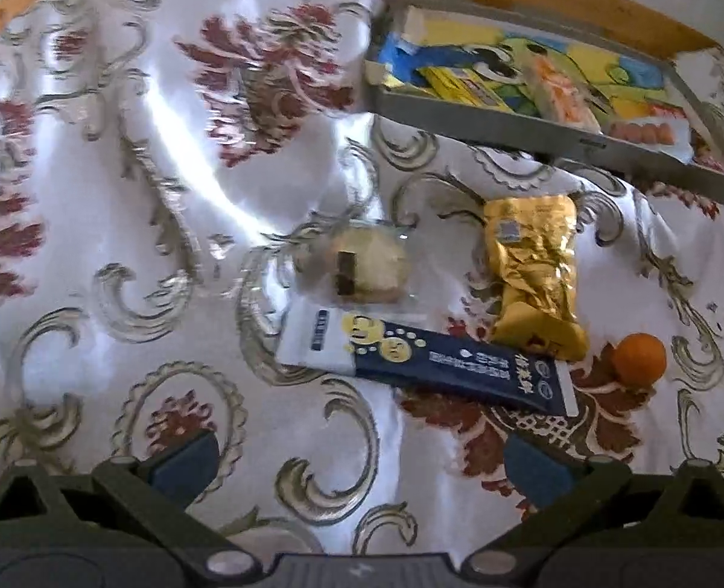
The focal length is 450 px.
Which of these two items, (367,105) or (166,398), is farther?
(367,105)

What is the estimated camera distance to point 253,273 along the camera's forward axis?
0.781 ft

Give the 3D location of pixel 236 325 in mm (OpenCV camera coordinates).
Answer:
(-67, 17, 234)

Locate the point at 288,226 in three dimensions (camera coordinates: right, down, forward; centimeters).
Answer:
(-4.6, -4.3, 28.0)

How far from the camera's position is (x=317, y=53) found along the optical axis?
0.324 metres

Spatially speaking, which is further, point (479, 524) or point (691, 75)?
point (691, 75)

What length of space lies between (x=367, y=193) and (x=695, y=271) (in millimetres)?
265

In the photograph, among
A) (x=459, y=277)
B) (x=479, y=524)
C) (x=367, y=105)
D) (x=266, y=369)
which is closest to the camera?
(x=479, y=524)

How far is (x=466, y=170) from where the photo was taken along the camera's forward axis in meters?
0.263

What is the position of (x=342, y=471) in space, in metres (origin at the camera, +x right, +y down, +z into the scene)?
(-0.009, 0.079, 0.188)

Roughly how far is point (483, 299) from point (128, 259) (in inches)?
8.52

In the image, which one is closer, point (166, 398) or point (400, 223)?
point (166, 398)

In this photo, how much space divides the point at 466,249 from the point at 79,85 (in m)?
0.302

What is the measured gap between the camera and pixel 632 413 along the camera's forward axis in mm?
221

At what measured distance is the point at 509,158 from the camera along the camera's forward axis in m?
0.264

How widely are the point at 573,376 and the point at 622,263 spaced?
0.321ft

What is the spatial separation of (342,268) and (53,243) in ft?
0.565

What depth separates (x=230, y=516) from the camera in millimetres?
159

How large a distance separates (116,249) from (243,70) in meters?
0.168

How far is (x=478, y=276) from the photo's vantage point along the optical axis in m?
0.277

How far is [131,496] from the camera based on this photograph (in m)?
0.073

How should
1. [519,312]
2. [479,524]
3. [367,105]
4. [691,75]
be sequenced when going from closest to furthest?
[479,524], [519,312], [367,105], [691,75]

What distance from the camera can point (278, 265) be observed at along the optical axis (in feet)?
0.817
